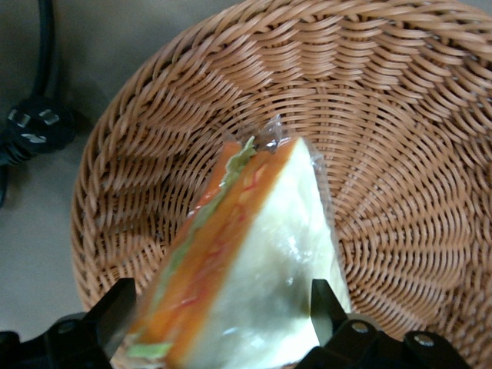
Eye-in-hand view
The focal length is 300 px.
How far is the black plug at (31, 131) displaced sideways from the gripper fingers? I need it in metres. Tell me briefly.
Estimate: 0.122 m left.
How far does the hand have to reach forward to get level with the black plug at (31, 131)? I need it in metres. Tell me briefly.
Around 0.035 m to go.
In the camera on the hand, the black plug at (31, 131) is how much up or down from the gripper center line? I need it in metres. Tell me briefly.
Target offset 0.083 m up.
